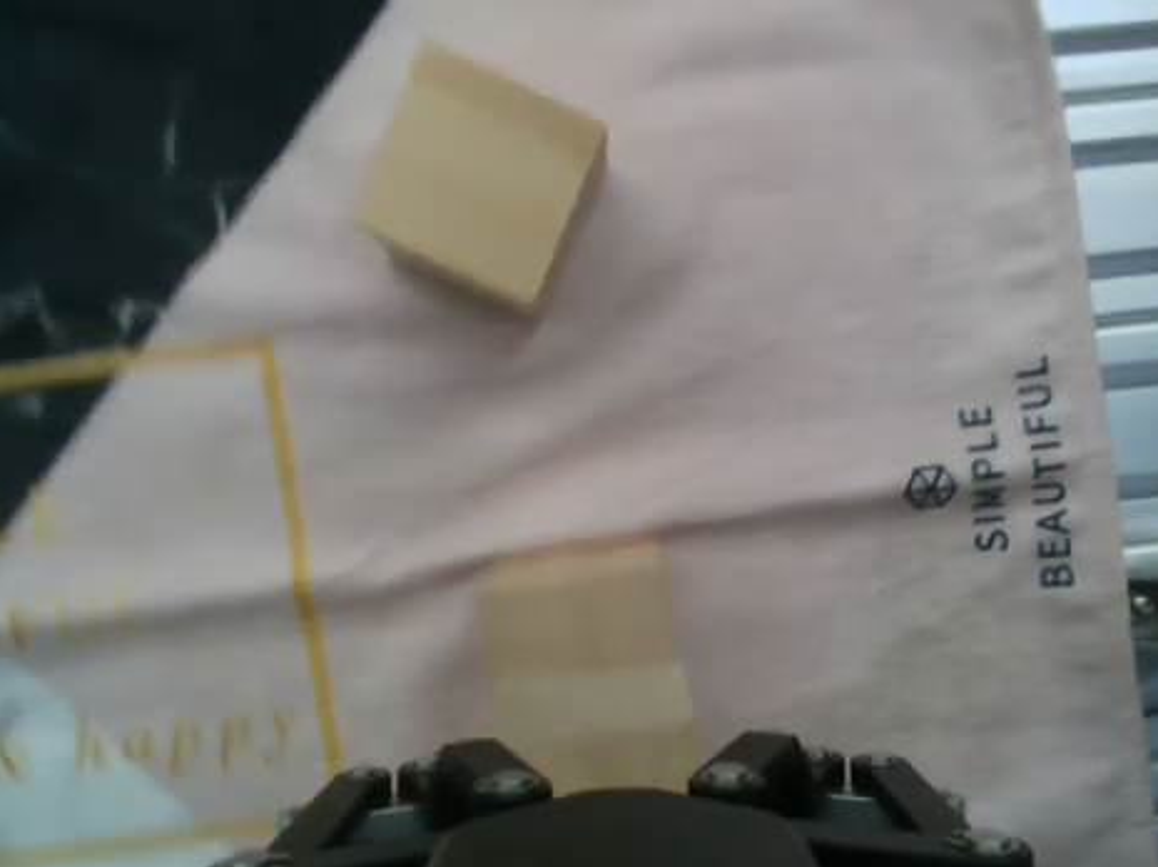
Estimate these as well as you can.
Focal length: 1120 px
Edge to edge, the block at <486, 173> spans 6.3cm.
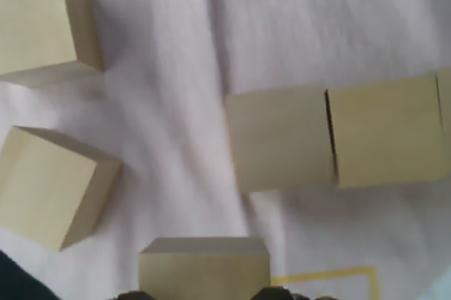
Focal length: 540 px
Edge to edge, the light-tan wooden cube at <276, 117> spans 5.8cm.
